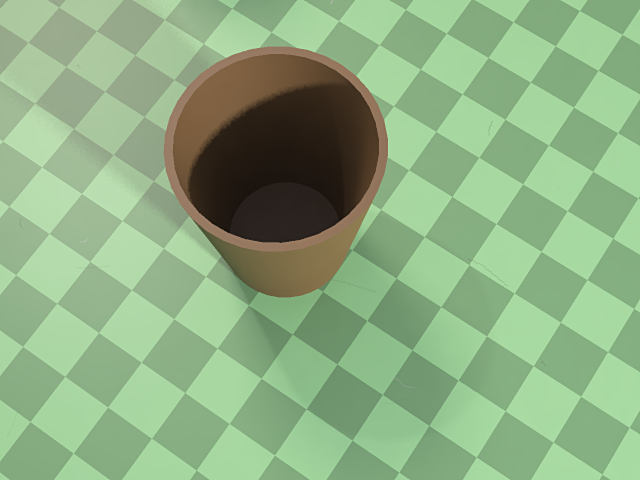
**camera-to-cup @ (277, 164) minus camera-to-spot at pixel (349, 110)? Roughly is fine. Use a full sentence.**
The depth of the cup @ (277, 164) minus the depth of the spot at pixel (349, 110) comes out to 6 centimeters.

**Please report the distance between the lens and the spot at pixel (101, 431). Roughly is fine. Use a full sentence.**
The spot at pixel (101, 431) has a depth from the camera of 40 centimeters.

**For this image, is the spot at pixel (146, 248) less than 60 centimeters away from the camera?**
yes

